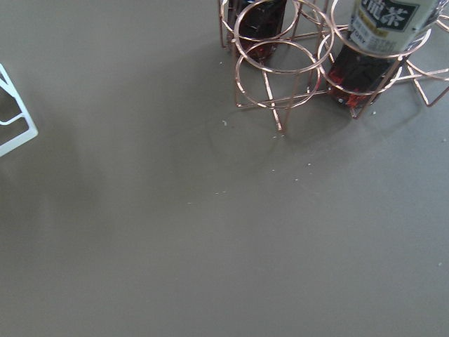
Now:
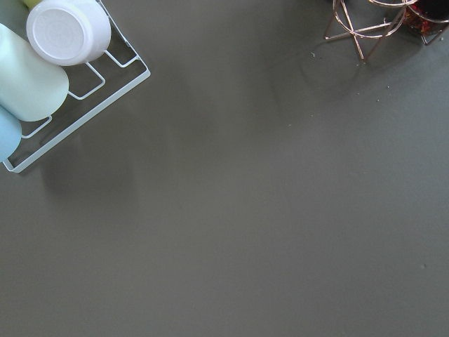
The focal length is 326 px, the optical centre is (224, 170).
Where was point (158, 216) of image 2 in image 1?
[9, 312]
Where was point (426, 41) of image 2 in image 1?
[355, 115]
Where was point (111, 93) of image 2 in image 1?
out of view
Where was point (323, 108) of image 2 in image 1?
[230, 185]
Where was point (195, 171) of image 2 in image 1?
[65, 255]
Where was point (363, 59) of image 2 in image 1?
[280, 131]
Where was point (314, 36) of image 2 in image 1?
[228, 102]
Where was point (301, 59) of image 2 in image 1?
[211, 127]
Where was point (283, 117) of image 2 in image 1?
[182, 193]
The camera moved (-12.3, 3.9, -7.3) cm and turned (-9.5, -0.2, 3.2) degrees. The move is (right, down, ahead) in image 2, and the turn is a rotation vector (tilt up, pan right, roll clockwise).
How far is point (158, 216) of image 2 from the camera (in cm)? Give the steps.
Same point in image 1: (9, 312)
Lens distortion: small
With the camera's turn undone = (9, 312) rotated by (9.5, 0.2, -3.2) degrees = (29, 262)
Parallax in x = 29 - 158 = -129 px
Pixels from centre = 29 - 224 = -195 px
Depth = (focal length * move right - pixels from centre * move ahead) / parallax = (326 * (-12.3) - (-195) * (-7.3)) / (-129) = (-4009.8 - 1423.5) / (-129) = -5433.3 / (-129) = 42.1 cm
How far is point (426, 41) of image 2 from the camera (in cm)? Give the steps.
Same point in image 1: (355, 115)
Lens distortion: small
With the camera's turn undone = (355, 115) rotated by (9.5, 0.2, -3.2) degrees = (357, 49)
Parallax in x = 357 - 426 = -69 px
Pixels from centre = 357 - 224 = 133 px
Depth = (focal length * move right - pixels from centre * move ahead) / parallax = (326 * (-12.3) - 133 * (-7.3)) / (-69) = (-4009.8 - (-970.9)) / (-69) = -3038.9 / (-69) = 44.0 cm
